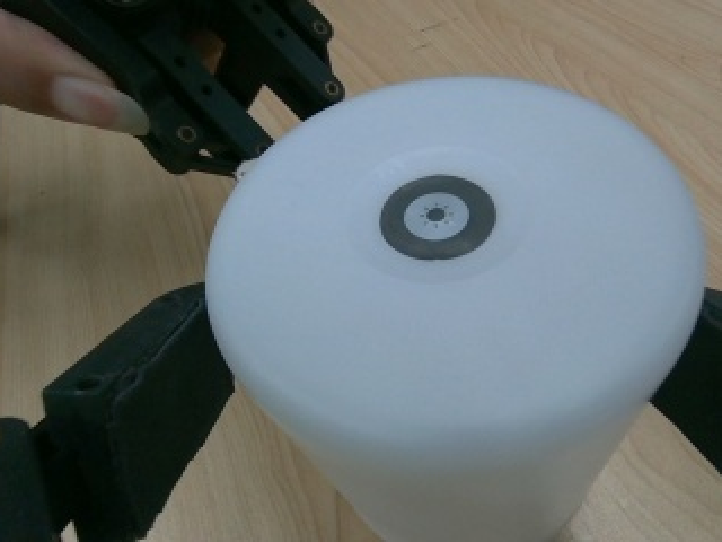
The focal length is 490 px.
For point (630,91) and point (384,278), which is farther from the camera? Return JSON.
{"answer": "point (630,91)"}
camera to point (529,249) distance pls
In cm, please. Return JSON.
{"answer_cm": 6.1}
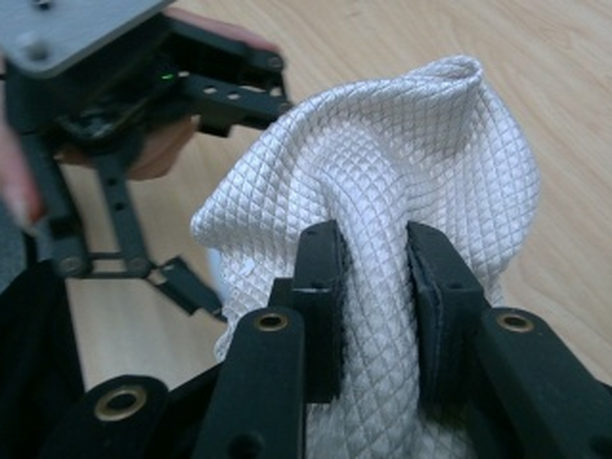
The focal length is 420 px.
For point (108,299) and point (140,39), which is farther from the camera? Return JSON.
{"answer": "point (108,299)"}
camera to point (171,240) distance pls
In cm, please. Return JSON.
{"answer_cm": 29.3}
